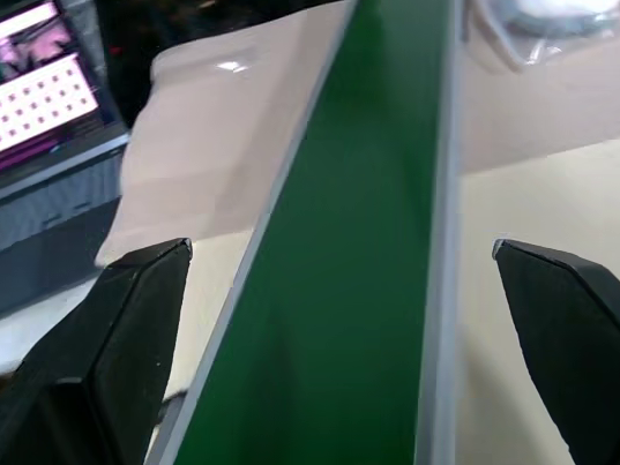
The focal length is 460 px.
Question: Tell me if the spot at pixel (198, 413) is beyond 85 mm from the camera.
Answer: Yes.

Question: Tell me which of the spot at pixel (607, 294) and the spot at pixel (134, 155) sits nearer to the lens.
Answer: The spot at pixel (607, 294).

Question: Give me the direct distance from the spot at pixel (10, 80) to the spot at pixel (198, 413). Give it in millimeters. No need to be exact.
Answer: 644 mm.

Question: How far are the spot at pixel (40, 202) and the spot at pixel (607, 294) from each other? Give it in millimeters. No need to be exact.
Answer: 631 mm.

Question: Give me the range from the camera to the spot at pixel (40, 202). Give it in millimeters. No need to be exact.
Answer: 569 mm.

Question: distance the spot at pixel (49, 354) and the spot at pixel (106, 338)
Give it in millimeters. No need to be exact.
Answer: 8 mm.

